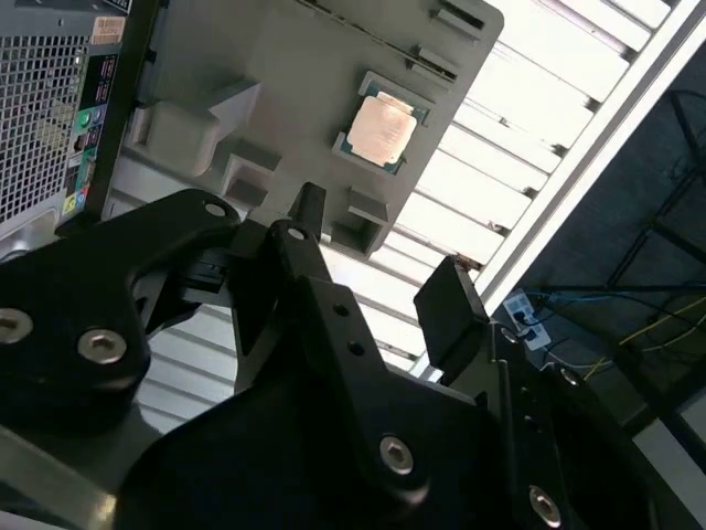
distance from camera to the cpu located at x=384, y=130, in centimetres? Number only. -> 32.4
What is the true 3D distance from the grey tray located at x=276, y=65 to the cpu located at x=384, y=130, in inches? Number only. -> 3.6
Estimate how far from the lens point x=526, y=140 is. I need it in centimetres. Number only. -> 34.9
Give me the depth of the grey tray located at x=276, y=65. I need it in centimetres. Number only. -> 31.7
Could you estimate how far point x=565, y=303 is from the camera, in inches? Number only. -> 53.3
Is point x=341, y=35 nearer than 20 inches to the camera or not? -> yes
